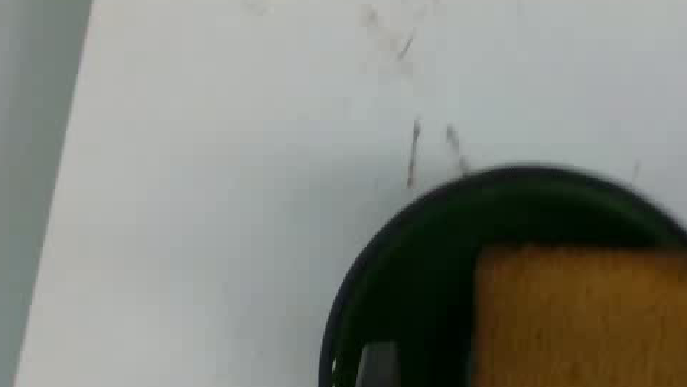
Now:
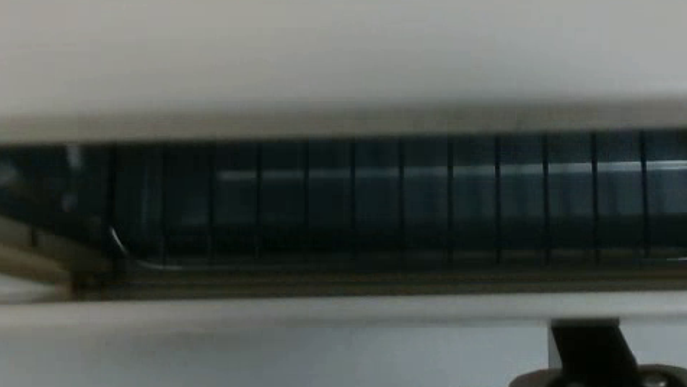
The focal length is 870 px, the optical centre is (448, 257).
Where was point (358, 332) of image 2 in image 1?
out of view
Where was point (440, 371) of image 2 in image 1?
out of view
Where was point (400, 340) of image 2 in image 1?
out of view
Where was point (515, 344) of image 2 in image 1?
out of view
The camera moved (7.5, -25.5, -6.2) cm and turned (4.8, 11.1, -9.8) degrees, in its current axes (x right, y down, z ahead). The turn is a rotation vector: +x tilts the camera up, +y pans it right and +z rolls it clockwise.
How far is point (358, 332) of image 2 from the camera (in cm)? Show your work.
In image 1: out of view, so can't triangulate
Estimated depth ≈ 47.9 cm
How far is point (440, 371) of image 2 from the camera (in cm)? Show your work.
In image 1: out of view, so can't triangulate
Estimated depth ≈ 46.8 cm
